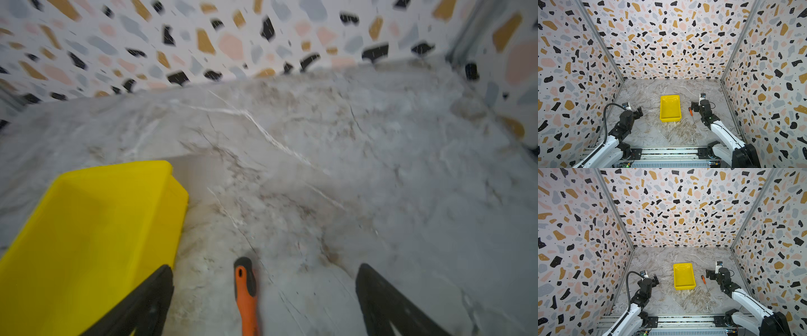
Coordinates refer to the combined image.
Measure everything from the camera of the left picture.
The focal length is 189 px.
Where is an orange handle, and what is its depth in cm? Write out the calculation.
Pixel: (246, 294)
Opposite edges: (235, 297), (257, 295)
Apparent size = √((257 - 235)² + (297 - 295)²) = 22 px
Actual size ≈ 2.4 cm
Distance = focal length × actual size / apparent size = 189 × 2.4 / 22 = 20.6 cm
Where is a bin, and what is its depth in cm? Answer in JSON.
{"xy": [87, 233], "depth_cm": 29.0}
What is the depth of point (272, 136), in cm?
35.2
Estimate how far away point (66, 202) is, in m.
0.269
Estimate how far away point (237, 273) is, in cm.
21.4
